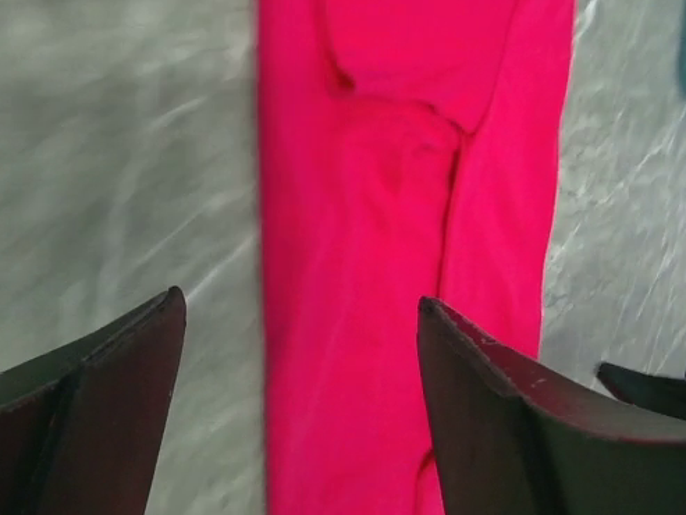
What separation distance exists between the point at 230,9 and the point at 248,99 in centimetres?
3.9

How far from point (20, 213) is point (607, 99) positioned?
0.436m

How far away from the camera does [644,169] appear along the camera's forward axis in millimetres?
524

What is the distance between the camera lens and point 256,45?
240mm

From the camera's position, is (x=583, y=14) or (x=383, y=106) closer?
(x=383, y=106)

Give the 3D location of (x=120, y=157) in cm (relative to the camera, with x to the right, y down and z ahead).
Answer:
(-8.9, -4.0, 21.4)

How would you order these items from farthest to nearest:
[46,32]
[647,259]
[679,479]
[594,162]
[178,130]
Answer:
1. [647,259]
2. [594,162]
3. [178,130]
4. [46,32]
5. [679,479]

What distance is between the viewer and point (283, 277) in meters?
0.276

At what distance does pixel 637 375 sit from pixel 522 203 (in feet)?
0.466

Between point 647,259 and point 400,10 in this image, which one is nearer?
point 400,10

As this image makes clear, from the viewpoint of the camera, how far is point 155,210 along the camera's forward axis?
8.98 inches

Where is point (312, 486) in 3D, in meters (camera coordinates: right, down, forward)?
(-0.019, 0.136, 0.327)

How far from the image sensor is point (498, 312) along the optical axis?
40.9 centimetres

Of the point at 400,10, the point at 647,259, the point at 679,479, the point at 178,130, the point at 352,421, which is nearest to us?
the point at 679,479

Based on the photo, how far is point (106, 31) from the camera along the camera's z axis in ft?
0.652

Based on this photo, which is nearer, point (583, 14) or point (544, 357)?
point (583, 14)

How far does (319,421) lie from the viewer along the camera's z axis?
1.044ft

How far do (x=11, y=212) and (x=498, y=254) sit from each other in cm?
30.4

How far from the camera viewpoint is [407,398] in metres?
0.366

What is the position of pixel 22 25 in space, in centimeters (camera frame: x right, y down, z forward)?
(-11.1, -8.1, 18.1)

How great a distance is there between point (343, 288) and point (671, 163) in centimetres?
43.9

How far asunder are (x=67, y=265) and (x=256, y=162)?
0.094 m

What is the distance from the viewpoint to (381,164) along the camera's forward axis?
0.298 meters
